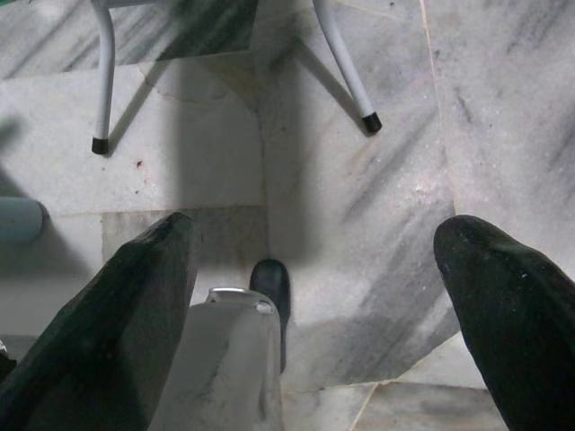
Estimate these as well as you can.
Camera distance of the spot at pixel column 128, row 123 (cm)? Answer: Approx. 69 centimetres.
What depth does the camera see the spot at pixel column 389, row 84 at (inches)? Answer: Approx. 25 inches.
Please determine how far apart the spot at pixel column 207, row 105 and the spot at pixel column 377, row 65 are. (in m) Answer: Approx. 0.32 metres.
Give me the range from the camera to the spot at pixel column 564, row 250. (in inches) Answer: Approx. 23 inches.
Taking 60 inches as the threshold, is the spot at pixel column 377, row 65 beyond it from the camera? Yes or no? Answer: No.
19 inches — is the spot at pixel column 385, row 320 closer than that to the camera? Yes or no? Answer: No.
